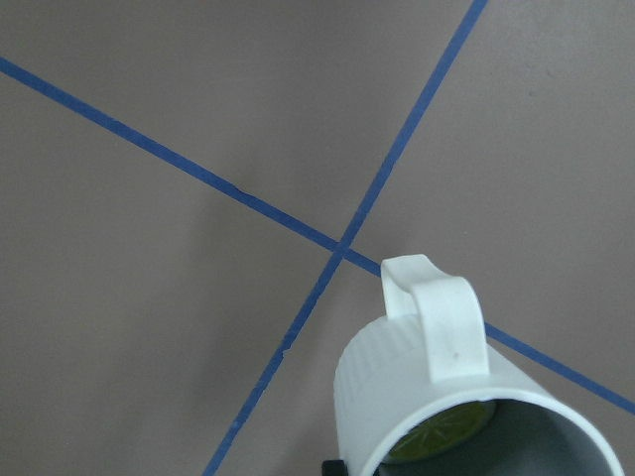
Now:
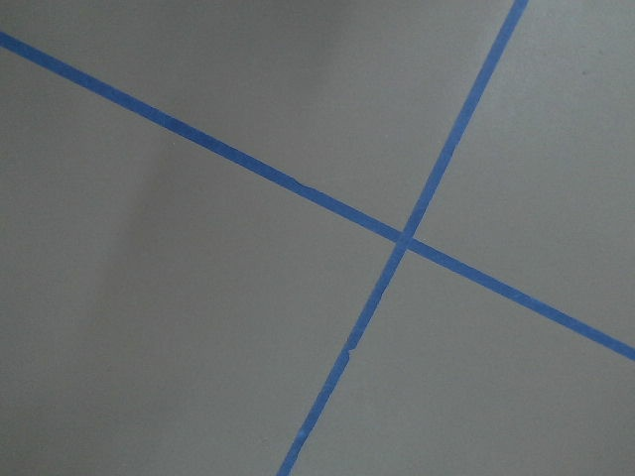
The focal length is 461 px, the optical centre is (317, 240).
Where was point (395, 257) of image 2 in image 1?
[331, 265]
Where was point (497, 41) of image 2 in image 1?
[443, 57]
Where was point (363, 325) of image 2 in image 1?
[297, 328]
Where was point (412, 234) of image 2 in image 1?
[348, 244]
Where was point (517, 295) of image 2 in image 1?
hidden
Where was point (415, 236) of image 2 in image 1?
[351, 246]
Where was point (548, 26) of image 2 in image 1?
[496, 44]
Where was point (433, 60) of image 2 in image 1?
[377, 75]
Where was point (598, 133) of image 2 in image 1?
[539, 155]
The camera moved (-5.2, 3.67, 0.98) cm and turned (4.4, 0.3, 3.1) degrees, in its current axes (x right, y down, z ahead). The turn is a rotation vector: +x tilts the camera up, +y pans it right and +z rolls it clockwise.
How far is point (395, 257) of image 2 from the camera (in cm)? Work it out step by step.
Match in image 1: (331, 265)
Lens distortion: small
Corrected for the turn = (331, 265) rotated by (-4.4, -0.3, -3.1) degrees = (331, 300)
Parallax in x = 331 - 395 = -64 px
Pixels from centre = 331 - 317 = 14 px
Depth = (focal length * move right - pixels from centre * move ahead) / parallax = (461 * (-5.2) - 14 * 0.98) / (-64) = (-2397.2 - 13.72) / (-64) = -2410.92 / (-64) = 37.7 cm
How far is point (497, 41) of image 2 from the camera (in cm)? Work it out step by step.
Match in image 1: (443, 57)
Lens distortion: small
Corrected for the turn = (443, 57) rotated by (-4.4, -0.3, -3.1) degrees = (428, 91)
Parallax in x = 428 - 497 = -69 px
Pixels from centre = 428 - 317 = 111 px
Depth = (focal length * move right - pixels from centre * move ahead) / parallax = (461 * (-5.2) - 111 * 0.98) / (-69) = (-2397.2 - 108.78) / (-69) = -2505.98 / (-69) = 36.3 cm
